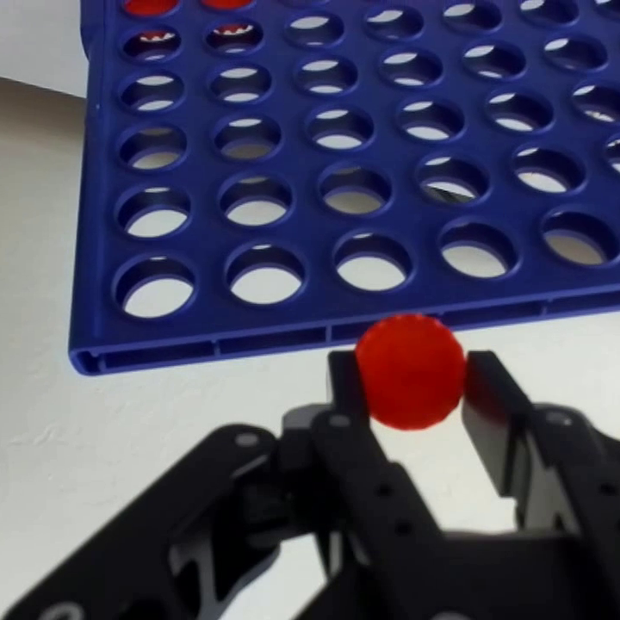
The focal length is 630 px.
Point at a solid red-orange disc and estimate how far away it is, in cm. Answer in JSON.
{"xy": [411, 358], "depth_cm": 16.1}
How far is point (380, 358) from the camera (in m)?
0.161
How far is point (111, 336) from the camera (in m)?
0.176
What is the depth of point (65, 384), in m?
0.343
